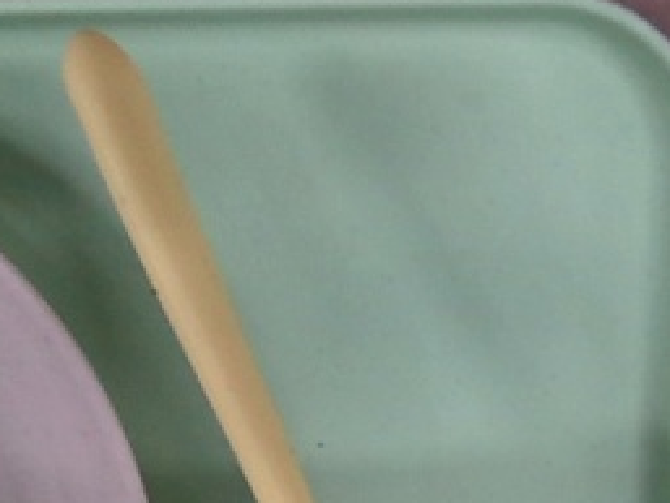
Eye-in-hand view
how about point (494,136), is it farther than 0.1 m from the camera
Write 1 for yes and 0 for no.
1

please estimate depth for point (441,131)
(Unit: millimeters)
I'd say 205 mm.

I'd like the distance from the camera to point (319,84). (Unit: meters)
Approximately 0.206 m.

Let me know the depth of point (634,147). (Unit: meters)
0.202 m.

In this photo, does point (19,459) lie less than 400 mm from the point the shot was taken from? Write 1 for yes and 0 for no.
1

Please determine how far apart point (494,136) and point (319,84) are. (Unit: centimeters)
Roughly 3.7 cm in a straight line.

